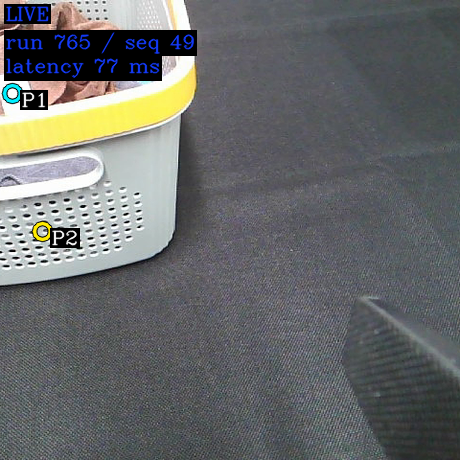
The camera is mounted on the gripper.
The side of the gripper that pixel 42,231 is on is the left.
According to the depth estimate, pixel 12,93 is 40.5 centimetres from the camera.
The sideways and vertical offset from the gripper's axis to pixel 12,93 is 12.4 centimetres left and 2.1 centimetres up.
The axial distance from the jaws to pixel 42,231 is 23.4 centimetres.
